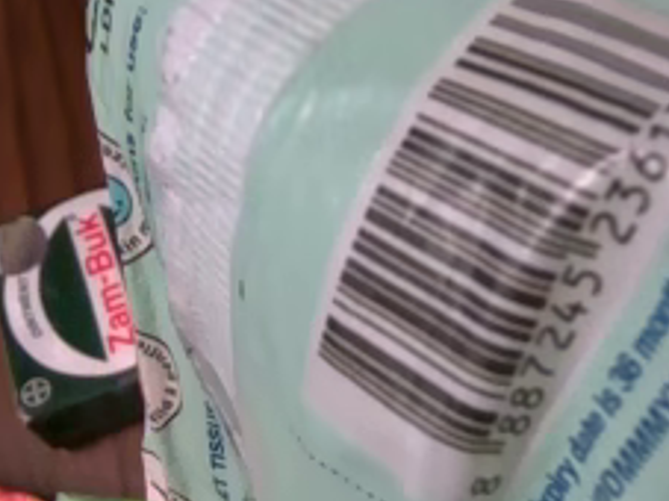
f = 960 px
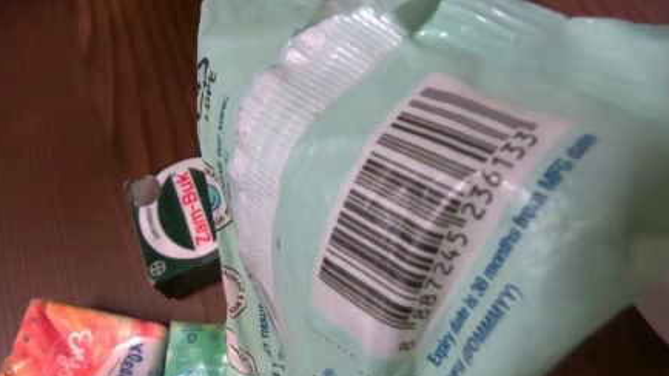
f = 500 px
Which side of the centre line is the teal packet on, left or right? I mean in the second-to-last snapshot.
right
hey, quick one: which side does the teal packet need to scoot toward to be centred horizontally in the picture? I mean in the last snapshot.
left
